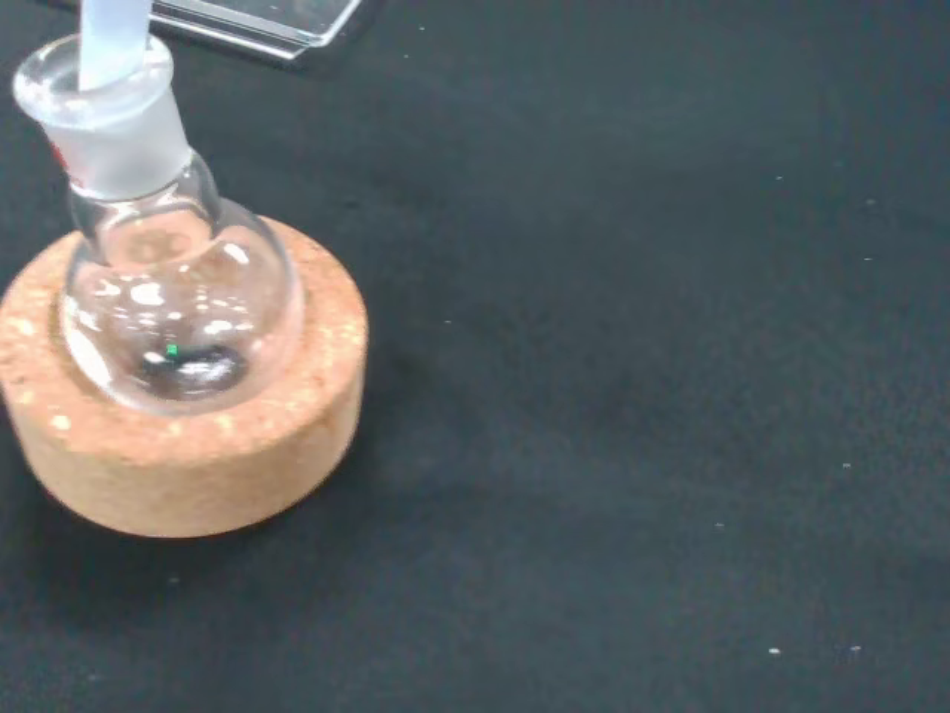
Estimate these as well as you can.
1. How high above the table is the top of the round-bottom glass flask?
0.092 m
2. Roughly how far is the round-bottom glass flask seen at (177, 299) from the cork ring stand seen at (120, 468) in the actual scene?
0.034 m
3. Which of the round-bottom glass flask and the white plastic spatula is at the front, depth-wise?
the white plastic spatula
